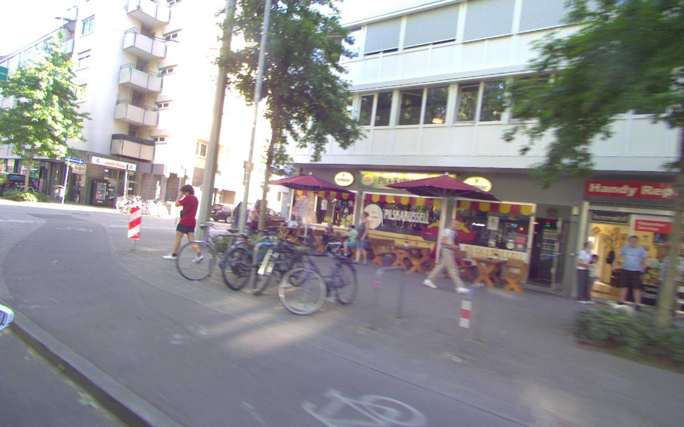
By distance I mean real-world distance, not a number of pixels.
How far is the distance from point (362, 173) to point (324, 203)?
2.26 meters

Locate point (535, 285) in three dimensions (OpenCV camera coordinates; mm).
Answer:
(5974, 1883, 10944)

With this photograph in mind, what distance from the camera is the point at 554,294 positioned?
411 inches

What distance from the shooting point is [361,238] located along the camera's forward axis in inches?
456

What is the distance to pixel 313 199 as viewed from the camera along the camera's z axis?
52.5 feet

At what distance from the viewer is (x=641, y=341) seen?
16.2ft

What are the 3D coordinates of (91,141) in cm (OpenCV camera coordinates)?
(-1932, -602, 2697)

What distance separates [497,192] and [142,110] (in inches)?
1082

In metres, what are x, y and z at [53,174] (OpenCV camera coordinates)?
(-25.64, -4.16, 31.09)

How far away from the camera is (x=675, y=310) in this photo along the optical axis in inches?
208

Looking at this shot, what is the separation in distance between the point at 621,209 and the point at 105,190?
102 ft

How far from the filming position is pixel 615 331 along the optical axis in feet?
16.8

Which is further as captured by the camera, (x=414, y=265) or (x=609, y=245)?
(x=609, y=245)

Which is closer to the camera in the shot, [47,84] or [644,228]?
[644,228]

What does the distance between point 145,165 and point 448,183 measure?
86.7ft

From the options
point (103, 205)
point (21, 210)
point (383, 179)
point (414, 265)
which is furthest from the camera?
point (103, 205)

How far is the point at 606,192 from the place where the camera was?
976 centimetres

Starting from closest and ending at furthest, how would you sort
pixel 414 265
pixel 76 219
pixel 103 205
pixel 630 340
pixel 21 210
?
pixel 630 340 → pixel 414 265 → pixel 76 219 → pixel 21 210 → pixel 103 205

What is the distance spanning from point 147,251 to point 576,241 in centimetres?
1195

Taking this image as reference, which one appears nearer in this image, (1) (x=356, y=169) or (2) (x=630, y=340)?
(2) (x=630, y=340)

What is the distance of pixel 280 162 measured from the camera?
10660 millimetres

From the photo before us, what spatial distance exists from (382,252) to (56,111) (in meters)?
22.6

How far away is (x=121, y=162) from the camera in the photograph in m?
26.7
